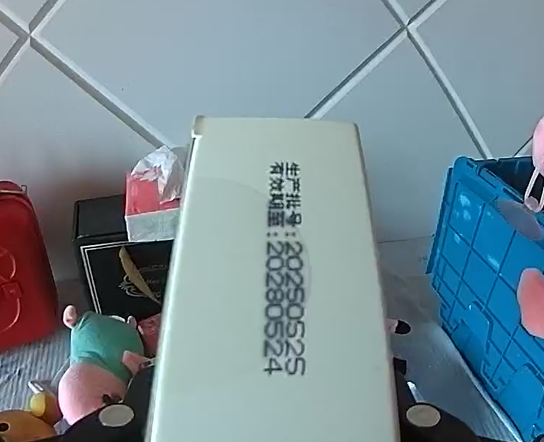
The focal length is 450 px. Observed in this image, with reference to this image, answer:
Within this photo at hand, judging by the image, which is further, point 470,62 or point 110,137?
point 470,62

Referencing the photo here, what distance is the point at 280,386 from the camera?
0.253 ft

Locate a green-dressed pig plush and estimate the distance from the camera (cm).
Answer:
(98,358), 49.0 cm

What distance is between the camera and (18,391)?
54.7cm

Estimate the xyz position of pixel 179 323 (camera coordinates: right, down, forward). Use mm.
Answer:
(-18, 20, 85)

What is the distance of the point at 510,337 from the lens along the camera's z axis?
0.48 metres

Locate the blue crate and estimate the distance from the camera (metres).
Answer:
(493, 278), 0.504 metres

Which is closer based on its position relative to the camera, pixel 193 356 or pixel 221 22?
pixel 193 356

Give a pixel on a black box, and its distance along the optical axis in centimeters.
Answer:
[120, 267], 60.7 centimeters

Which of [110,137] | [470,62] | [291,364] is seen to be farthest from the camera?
[470,62]

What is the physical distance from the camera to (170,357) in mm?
81

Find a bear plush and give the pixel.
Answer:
(3, 428)

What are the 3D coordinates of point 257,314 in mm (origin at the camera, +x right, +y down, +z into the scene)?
(-3, 18, 86)

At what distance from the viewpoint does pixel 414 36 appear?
2.298 ft

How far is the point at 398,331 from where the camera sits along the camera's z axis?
2.120 ft

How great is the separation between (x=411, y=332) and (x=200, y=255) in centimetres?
66.6

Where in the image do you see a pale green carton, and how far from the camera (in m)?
(270,322), 0.085 m

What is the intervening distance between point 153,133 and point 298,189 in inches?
24.21

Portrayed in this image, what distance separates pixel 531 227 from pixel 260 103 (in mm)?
446

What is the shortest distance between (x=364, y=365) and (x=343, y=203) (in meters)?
0.04

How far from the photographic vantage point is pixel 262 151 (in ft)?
0.39

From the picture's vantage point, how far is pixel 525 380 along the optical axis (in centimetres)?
45.1
